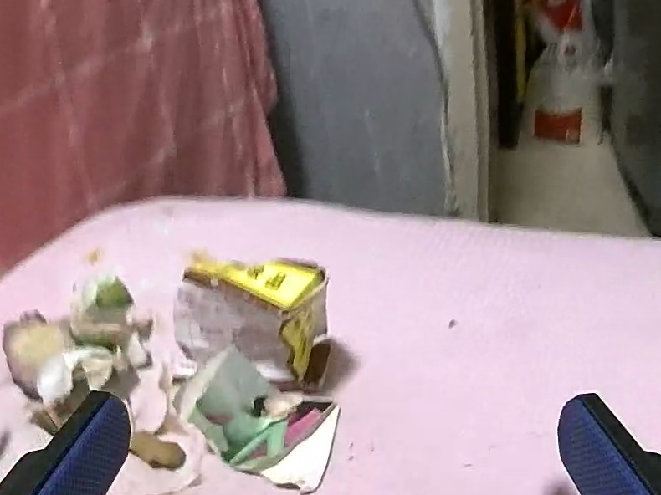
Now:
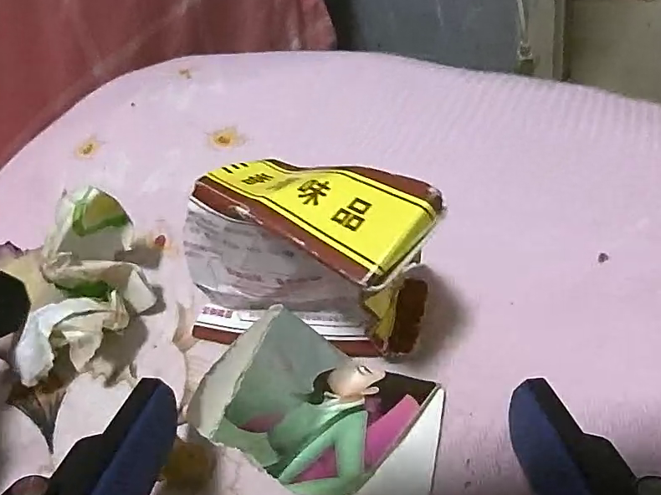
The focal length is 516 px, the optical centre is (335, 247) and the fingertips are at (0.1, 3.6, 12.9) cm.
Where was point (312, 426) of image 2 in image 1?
[252, 431]
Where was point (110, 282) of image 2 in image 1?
[117, 341]
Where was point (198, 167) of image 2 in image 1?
[181, 269]
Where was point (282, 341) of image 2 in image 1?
[233, 368]
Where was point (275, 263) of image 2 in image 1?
[231, 319]
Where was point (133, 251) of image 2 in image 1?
[132, 325]
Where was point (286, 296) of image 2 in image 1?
[238, 344]
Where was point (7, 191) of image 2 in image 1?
[22, 284]
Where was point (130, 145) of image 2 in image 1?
[127, 257]
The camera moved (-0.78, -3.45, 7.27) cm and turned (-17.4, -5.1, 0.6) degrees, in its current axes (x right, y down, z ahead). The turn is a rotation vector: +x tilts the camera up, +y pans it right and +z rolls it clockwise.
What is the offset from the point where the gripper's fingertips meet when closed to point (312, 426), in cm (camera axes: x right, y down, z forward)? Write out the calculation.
In image 1: (252, 431)
Lens distortion: small
Corrected for the turn = (252, 431) rotated by (17.4, 5.1, -0.6) degrees = (303, 267)
Disparity in y = 267 − 426 = -159 px
Pixels from centre = 267 − 247 = 20 px
Depth = (focal length × move down − pixels from centre × move ahead) ÷ disparity = (516 × (-3.45) − 20 × 7.27) ÷ (-159) = (-1780.2 − 145.4) ÷ (-159) = -1925.6 ÷ (-159) = 12.1 cm
Right of the camera ≈ -0.6 cm
Down from the camera ≈ 4.4 cm
From the fingertips = (right, down, depth) − fingertips = (-0.6, 4.4, 12.1) − (0.1, 3.6, 12.9) = (-0.7, 0.8, -0.8) cm
Between the fingers? yes
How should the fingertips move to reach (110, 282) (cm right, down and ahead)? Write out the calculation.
In image 1: (117, 341)
Lens distortion: too large to triangulate
Depth ≈ 14.7 cm
Right of the camera ≈ -6.9 cm
Down from the camera ≈ 1.1 cm
From the fingertips = (right, down, depth) − fingertips = (-6.9, 1.1, 14.7) − (0.1, 3.6, 12.9) = (-7.0, -2.5, 1.8) cm
Between the fingers? no
